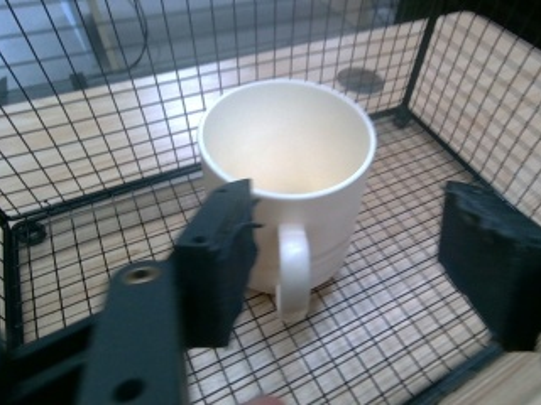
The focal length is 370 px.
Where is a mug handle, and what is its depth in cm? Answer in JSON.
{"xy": [295, 257], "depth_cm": 14.1}
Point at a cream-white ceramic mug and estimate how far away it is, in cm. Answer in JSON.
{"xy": [288, 134], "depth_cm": 20.8}
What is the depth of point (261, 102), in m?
0.194
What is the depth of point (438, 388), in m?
0.188
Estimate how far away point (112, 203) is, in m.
0.251
